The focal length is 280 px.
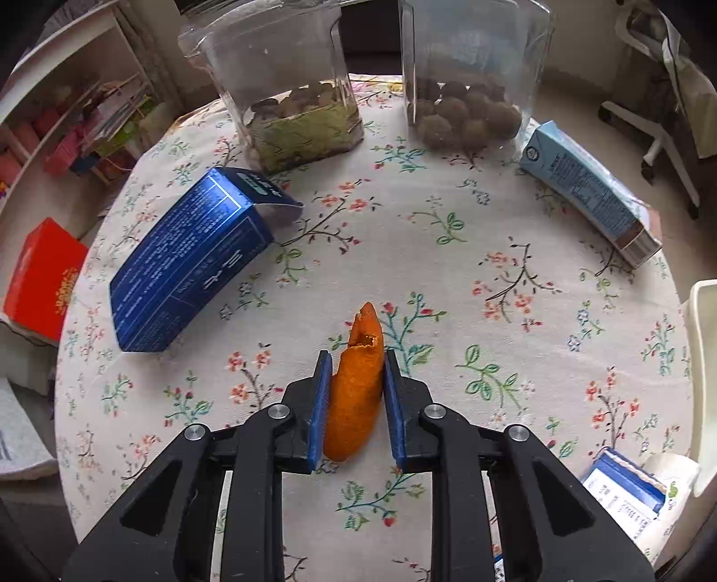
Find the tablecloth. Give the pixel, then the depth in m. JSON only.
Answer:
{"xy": [448, 278], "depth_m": 0.141}

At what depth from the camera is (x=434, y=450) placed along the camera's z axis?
2.58 inches

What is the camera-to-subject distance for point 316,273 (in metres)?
0.153

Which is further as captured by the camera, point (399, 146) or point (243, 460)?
point (399, 146)

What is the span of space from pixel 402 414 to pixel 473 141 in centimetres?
18.8

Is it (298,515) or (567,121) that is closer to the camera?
(298,515)

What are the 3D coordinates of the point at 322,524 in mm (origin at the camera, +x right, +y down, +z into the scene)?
(-18, 115, 100)

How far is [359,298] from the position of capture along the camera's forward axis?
14.4cm

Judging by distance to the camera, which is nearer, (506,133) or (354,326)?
(354,326)

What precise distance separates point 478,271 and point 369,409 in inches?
3.61

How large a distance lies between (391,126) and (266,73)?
0.112 meters

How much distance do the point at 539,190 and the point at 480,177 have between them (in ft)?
0.147

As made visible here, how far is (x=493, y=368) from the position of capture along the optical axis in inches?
4.75

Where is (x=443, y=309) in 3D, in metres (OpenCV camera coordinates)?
(0.043, 0.008, 0.136)

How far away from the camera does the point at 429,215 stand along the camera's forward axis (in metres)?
0.157

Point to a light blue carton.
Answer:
(587, 188)

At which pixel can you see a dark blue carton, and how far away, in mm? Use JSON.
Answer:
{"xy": [188, 259], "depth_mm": 119}

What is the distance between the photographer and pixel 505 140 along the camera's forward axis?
0.538 feet

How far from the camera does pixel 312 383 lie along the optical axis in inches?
3.74

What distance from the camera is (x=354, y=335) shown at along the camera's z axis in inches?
4.78
